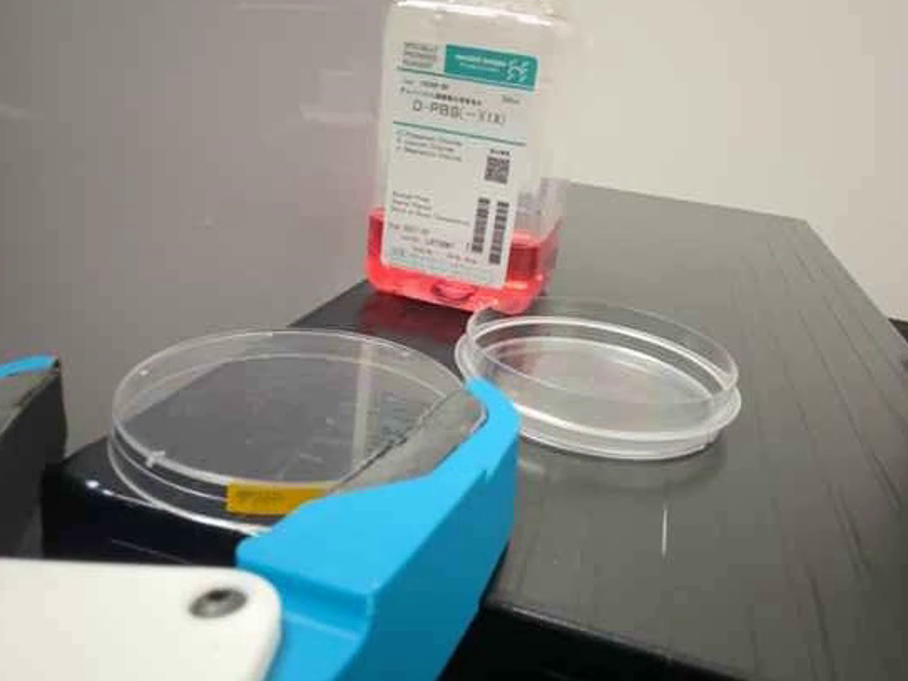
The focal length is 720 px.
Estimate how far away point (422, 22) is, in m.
0.274
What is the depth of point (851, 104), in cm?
92.2
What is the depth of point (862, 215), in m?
0.959
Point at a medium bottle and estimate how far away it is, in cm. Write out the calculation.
Location: (465, 215)
Edge pixels: (380, 111), (553, 125)
Apparent span = sqrt((553 - 380)**2 + (125 - 111)**2) = 174 px
Actual span ~ 6.9 cm
Depth = focal length * actual span / apparent span = 720 * 6.9 / 174 = 28.6 cm
